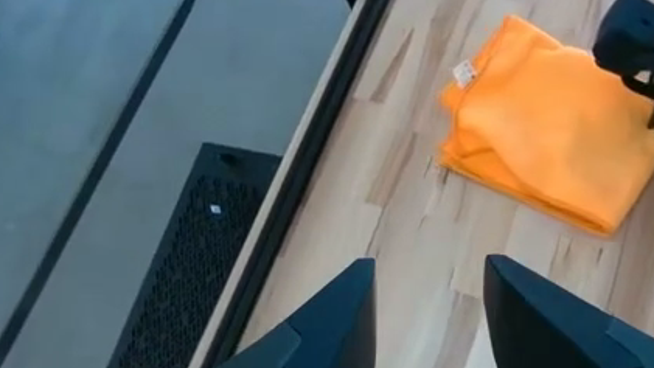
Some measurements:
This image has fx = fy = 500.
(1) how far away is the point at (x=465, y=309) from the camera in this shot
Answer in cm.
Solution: Roughly 45.4 centimetres.
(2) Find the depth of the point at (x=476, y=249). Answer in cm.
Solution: Estimated at 47.0 centimetres.
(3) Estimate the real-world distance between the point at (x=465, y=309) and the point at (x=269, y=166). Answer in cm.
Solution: Just about 55.8 centimetres.
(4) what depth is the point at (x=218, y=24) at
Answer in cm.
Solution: Approximately 202.1 centimetres.
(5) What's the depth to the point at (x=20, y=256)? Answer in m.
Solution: Roughly 1.976 metres.
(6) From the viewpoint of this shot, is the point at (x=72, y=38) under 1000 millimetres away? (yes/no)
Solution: no
